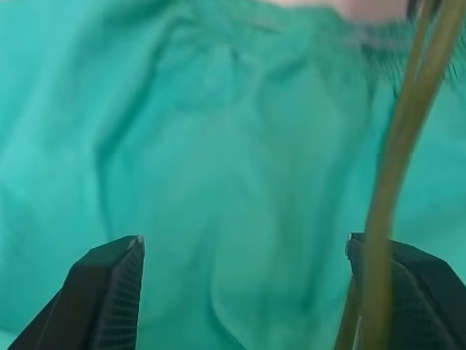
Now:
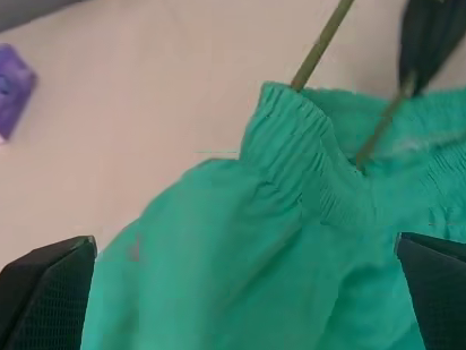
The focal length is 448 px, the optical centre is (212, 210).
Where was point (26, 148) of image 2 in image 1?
out of view
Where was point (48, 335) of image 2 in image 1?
on the gripper
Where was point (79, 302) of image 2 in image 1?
on the gripper
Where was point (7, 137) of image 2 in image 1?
out of view
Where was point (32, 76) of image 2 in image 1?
out of view
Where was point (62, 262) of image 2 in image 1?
on the gripper
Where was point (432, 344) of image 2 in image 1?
on the gripper
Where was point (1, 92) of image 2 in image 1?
out of view
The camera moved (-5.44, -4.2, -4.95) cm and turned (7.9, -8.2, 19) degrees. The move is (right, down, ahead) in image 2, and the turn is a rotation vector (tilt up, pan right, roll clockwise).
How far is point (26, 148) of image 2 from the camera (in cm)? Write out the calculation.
In image 1: out of view, so can't triangulate
Estimated depth: about 49.5 cm
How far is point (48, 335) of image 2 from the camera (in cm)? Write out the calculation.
In image 1: it moves with the camera, so can't triangulate
Estimated depth: about 7.4 cm
